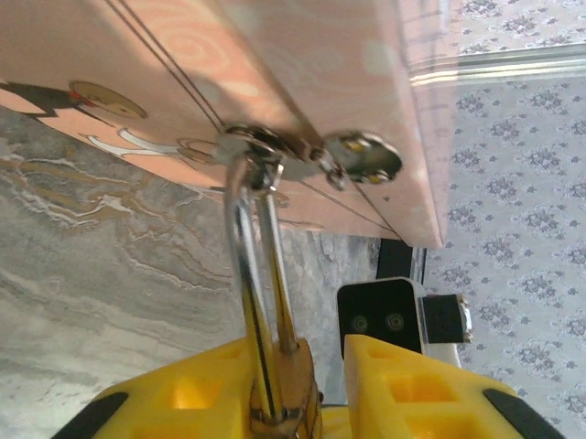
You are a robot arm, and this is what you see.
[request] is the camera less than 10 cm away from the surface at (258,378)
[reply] yes
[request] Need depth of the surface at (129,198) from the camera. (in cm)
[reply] The depth is 11.0 cm.
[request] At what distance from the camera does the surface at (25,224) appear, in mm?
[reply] That's 84 mm.
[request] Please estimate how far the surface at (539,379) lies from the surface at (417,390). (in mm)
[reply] They're about 665 mm apart.
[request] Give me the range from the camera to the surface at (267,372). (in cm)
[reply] Roughly 6.4 cm.
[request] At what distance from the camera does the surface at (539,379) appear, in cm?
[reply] It's about 57.6 cm away.
